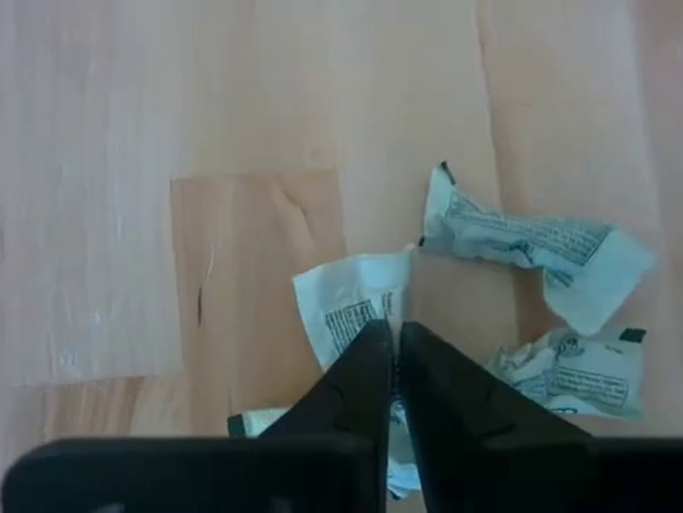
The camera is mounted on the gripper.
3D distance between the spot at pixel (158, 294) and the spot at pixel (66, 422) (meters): 0.037
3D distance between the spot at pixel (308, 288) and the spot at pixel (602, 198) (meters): 0.086
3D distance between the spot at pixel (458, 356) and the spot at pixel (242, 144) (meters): 0.077
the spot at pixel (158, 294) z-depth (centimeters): 11.6
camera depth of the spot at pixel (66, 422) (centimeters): 11.2
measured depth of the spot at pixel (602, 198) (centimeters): 12.7
